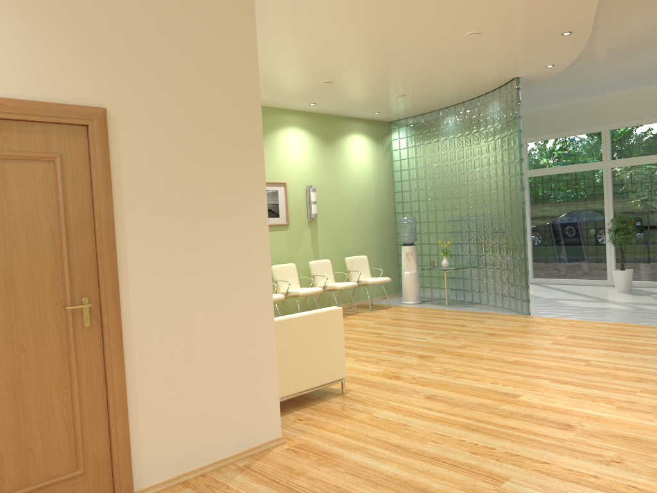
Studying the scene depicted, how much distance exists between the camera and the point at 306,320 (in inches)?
178

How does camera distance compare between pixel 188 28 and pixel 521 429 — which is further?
pixel 521 429

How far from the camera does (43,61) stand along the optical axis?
2.81 m

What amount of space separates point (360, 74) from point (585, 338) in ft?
13.7

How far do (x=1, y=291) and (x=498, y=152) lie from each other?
24.4 ft

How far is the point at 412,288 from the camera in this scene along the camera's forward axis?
984 cm

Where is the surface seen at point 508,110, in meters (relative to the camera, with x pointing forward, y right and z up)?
(8.29, 2.62, 1.99)

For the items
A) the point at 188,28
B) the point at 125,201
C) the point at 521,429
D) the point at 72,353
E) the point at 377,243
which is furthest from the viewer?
the point at 377,243

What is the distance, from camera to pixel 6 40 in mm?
2705

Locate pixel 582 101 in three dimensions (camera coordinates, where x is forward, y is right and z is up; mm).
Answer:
(10708, 4775, 2735)

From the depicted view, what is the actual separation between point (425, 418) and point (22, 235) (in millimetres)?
2886

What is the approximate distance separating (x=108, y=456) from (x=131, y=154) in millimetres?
1621

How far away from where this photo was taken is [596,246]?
10.8 meters

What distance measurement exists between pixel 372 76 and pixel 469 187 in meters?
2.94

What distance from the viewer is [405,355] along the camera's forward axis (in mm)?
6104

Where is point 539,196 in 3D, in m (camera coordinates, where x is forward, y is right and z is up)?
(11.59, 4.31, 1.01)

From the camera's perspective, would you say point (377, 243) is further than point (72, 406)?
Yes

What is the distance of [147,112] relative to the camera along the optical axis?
3.18 meters

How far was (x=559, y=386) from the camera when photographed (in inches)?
185

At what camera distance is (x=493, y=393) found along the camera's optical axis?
4.61 meters

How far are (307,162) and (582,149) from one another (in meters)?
5.45

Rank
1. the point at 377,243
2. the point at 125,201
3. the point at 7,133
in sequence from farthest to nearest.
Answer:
the point at 377,243
the point at 125,201
the point at 7,133
